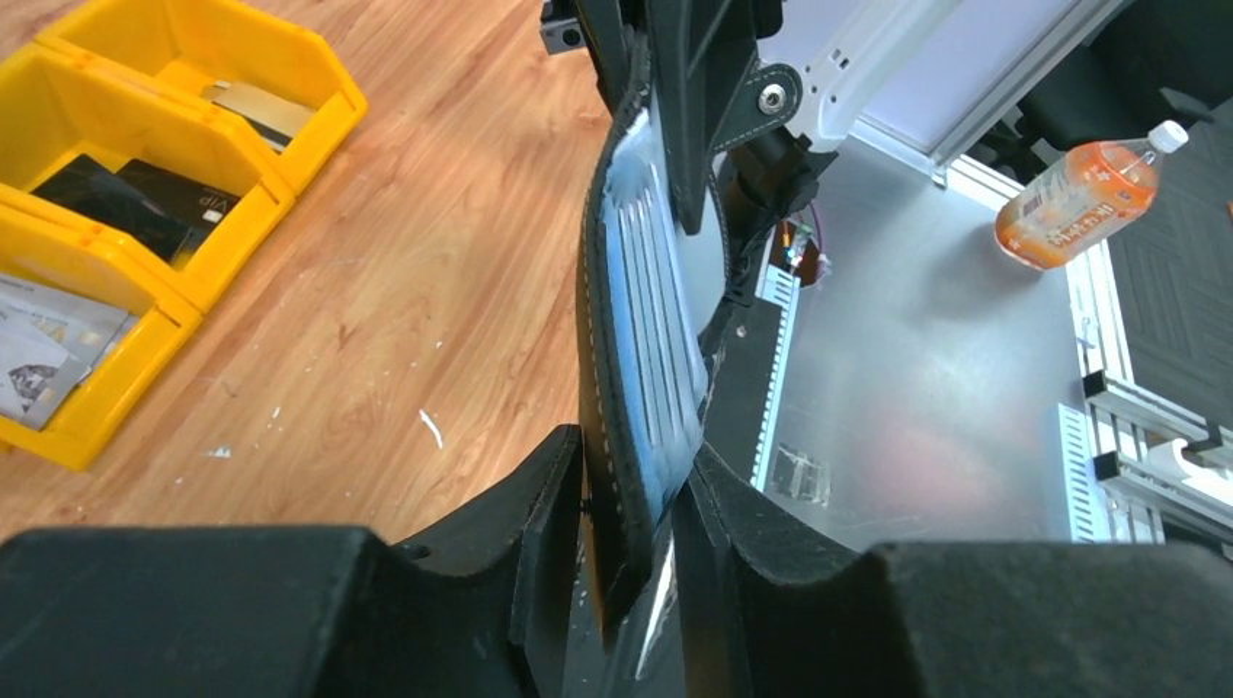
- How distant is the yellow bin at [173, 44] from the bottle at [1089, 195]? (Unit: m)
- approximately 0.935 meters
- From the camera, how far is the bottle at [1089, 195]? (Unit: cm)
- approximately 70.5 centimeters
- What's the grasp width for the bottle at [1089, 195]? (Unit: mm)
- approximately 108 millimeters
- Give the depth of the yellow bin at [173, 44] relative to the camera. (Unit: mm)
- approximately 532 millimeters
